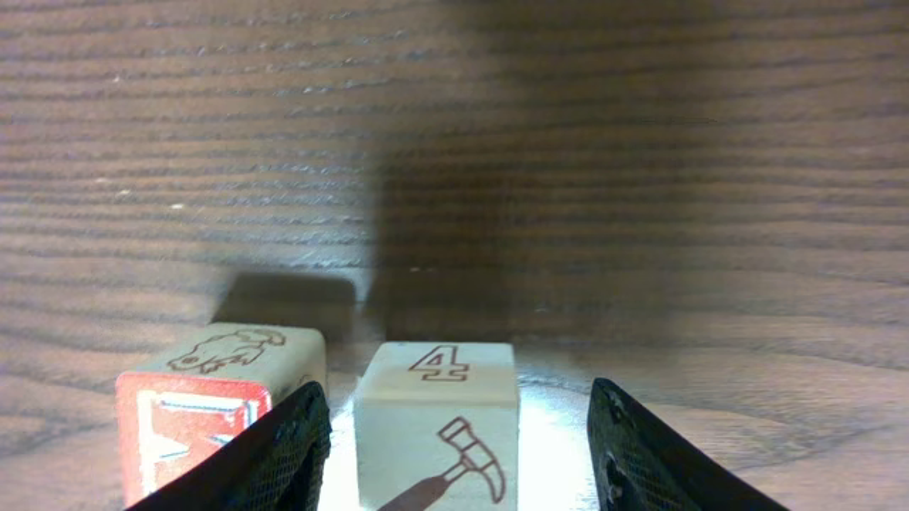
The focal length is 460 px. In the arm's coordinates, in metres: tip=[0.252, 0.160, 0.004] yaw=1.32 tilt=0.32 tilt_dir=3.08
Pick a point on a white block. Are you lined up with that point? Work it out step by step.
White block: at (436, 391)
Where the gripper would land: (449, 422)
Error right in the picture ≈ -0.002 m
Error up in the picture ≈ 0.011 m
Picture right, in the arm's axes = (cos(yaw), sin(yaw)) = (cos(1.32), sin(1.32)) = (0.248, 0.969)
Picture up, in the arm's axes = (-sin(yaw), cos(yaw)) = (-0.969, 0.248)
Move = error right × picture right + error up × picture up = -0.002 × (0.248, 0.969) + 0.011 × (-0.969, 0.248) = (-0.011, 0.001) m
Target = tip + move = (0.252, 0.160) + (-0.011, 0.001) = (0.241, 0.161) m
Distance to move = √((-0.011)² + 0.001²) = 0.011 m
Lined up (within 0.02 m)? 0.011 < 0.02, so yes
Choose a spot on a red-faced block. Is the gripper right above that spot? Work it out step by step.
Red-faced block: at (193, 396)
Where the gripper would land: (449, 422)
Error right in the picture ≈ -0.046 m
Error up in the picture ≈ 0.010 m
Picture right, in the arm's axes = (cos(yaw), sin(yaw)) = (cos(1.32), sin(1.32)) = (0.248, 0.969)
Picture up, in the arm's axes = (-sin(yaw), cos(yaw)) = (-0.969, 0.248)
Move = error right × picture right + error up × picture up = -0.046 × (0.248, 0.969) + 0.010 × (-0.969, 0.248) = (-0.021, -0.042) m
Target = tip + move = (0.252, 0.160) + (-0.021, -0.042) = (0.231, 0.118) m
Distance to move = √((-0.021)² + (-0.042)²) = 0.047 m
Lined up (within 0.02 m)? 0.047 ≥ 0.02, so no
